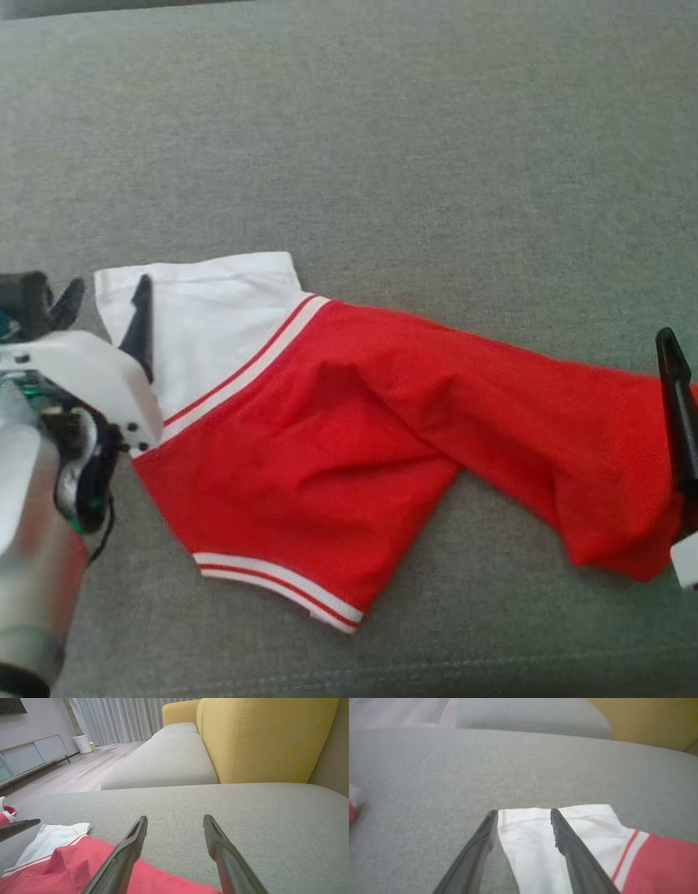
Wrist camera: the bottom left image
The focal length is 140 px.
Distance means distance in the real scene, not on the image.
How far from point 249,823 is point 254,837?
34 millimetres

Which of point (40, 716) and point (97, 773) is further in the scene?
point (40, 716)

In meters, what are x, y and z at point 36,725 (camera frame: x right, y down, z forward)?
(-2.366, -1.224, 2.329)

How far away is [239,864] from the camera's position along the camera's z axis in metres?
0.06

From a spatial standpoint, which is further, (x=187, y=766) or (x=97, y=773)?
(x=97, y=773)

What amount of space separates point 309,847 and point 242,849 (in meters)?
0.11

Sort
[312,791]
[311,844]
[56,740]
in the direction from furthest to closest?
[56,740]
[312,791]
[311,844]

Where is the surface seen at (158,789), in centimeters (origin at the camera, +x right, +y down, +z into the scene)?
(-5.2, -2.0, 44.3)

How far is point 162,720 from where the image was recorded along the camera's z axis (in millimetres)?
3478

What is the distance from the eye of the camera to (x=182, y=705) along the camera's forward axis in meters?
2.50

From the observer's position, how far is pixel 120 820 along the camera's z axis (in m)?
0.30

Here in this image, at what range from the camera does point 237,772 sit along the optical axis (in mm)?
523

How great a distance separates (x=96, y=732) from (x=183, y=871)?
14.568 ft

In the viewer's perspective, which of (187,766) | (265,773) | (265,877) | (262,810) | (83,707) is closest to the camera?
(265,877)

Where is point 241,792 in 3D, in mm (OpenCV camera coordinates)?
(177, -9, 369)

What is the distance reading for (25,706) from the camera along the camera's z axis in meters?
2.17

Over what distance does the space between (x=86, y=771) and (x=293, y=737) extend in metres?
2.25

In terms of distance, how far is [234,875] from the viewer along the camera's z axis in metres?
0.06

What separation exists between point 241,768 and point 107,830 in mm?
475

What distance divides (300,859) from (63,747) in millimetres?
3263

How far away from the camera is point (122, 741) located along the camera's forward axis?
376.7 centimetres

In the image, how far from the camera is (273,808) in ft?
0.97

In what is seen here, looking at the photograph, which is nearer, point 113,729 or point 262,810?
point 262,810
